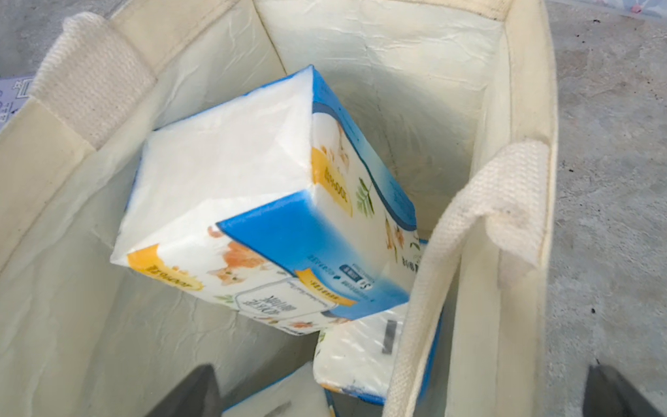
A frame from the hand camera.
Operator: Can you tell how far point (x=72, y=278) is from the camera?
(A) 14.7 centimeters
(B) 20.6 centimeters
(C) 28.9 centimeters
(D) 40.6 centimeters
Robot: B
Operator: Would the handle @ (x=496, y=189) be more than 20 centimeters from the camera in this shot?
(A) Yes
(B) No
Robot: B
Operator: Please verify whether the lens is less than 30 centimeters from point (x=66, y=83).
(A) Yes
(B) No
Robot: A
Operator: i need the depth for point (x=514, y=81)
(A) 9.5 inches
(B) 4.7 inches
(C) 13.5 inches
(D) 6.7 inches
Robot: D
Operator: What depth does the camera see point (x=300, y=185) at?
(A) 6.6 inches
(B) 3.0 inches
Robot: A
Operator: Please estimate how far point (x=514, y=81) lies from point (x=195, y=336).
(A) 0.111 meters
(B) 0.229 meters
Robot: B
